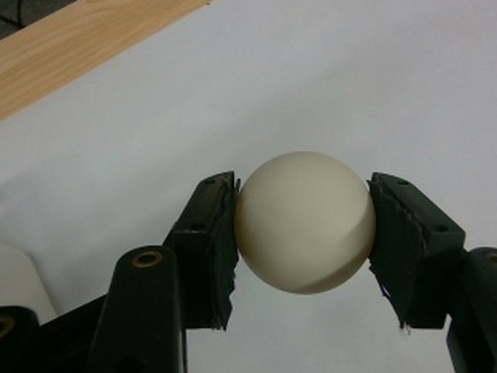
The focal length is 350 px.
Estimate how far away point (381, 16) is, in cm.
29.5
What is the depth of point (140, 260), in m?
0.072
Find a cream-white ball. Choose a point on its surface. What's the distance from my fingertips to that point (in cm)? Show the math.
Where the fingertips would meet: pixel (300, 212), depth ≈ 11.4 cm
Cream-white ball: pixel (305, 208), depth ≈ 9.0 cm
Forward = object depth − fingertip depth = 9.0 − 11.4 = -2.4 cm
Right of the fingertips ≈ -0.1 cm
Down from the fingertips ≈ -0.3 cm
Total distance = √(forward² + right² + down²) = √((-2.4)² + (-0.1)² + (-0.3)²) = 2.4 cm
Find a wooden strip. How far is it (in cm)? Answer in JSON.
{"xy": [8, 74], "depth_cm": 30.7}
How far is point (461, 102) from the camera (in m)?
0.270
